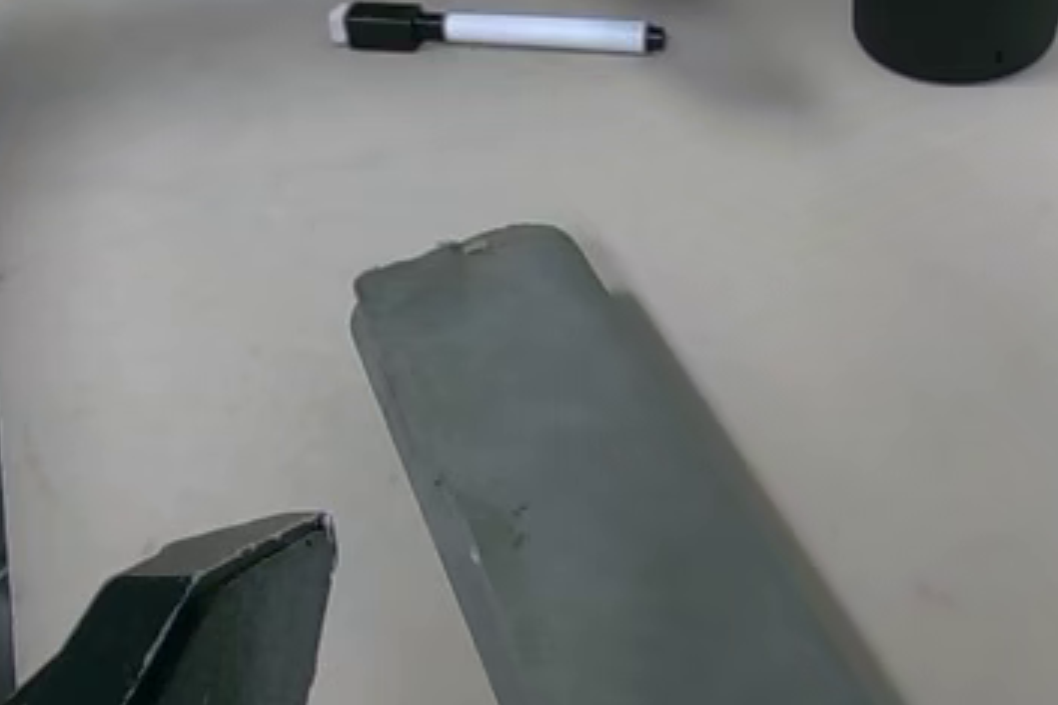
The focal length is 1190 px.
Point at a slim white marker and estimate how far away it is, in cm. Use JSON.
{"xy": [358, 25], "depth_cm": 37.5}
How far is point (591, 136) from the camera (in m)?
0.34
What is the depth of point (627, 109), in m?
0.34
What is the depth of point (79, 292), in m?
0.33
